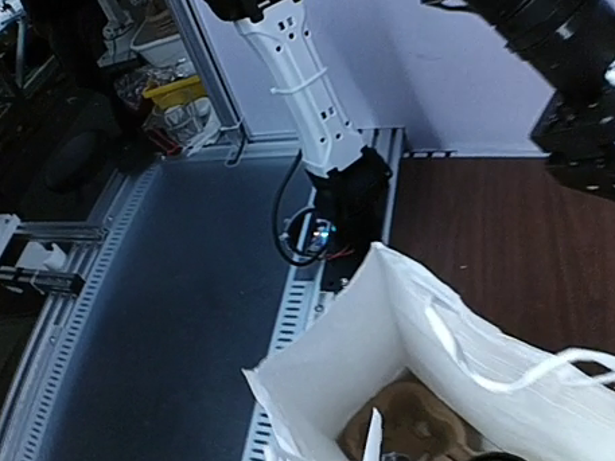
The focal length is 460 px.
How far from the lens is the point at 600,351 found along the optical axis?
43.2 centimetres

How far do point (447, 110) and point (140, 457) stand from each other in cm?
67.5

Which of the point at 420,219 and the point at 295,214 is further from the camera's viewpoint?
the point at 295,214

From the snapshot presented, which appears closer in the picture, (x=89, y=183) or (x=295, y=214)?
(x=295, y=214)

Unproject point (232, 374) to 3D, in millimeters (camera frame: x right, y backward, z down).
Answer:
(-97, -549, 179)

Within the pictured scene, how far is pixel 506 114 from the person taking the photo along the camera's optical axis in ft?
2.169

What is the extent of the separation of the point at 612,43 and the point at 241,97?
659 mm

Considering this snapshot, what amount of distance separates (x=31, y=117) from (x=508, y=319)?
376.3 centimetres

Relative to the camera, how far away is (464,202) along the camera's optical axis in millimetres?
616

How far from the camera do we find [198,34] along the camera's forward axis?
0.667 metres

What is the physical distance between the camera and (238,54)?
0.690 m

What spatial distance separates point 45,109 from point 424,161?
3.540 metres

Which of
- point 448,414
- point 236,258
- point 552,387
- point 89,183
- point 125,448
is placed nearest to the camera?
point 552,387

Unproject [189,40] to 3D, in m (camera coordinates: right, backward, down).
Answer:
(-0.196, -0.677, -0.302)

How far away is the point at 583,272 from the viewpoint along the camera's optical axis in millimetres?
497

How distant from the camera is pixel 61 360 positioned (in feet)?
2.089

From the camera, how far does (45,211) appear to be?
227.9 cm

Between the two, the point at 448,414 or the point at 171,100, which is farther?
the point at 171,100

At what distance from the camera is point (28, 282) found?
2.425 ft

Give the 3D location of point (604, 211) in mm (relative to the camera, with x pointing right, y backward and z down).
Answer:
(410, -538, -27)

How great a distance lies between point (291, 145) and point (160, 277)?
31.2 centimetres

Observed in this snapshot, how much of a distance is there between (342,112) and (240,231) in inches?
11.38

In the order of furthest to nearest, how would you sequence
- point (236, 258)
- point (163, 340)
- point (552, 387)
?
point (236, 258) → point (163, 340) → point (552, 387)
